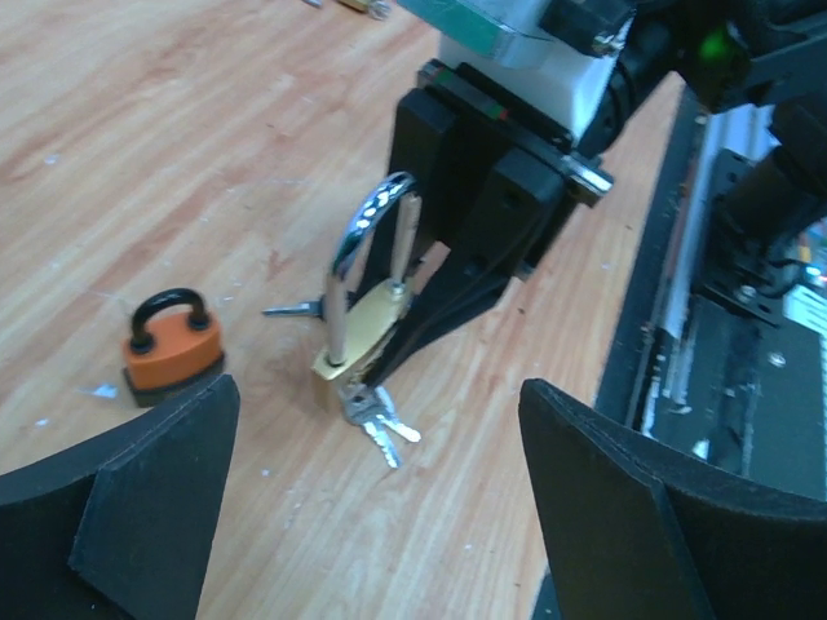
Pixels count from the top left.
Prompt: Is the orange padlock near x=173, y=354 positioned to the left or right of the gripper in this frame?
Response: To center on the orange padlock near x=173, y=354, the arm must translate left.

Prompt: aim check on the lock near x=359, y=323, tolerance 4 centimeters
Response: no

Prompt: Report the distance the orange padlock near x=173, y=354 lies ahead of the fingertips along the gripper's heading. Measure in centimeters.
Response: The forward offset of the orange padlock near x=173, y=354 from the gripper's fingertips along the gripper's axis is 5.8 centimeters.

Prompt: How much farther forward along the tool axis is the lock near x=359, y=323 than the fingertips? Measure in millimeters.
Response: Projected onto the approach axis, the distance from the fingertips to the lock near x=359, y=323 comes to 62 millimeters.

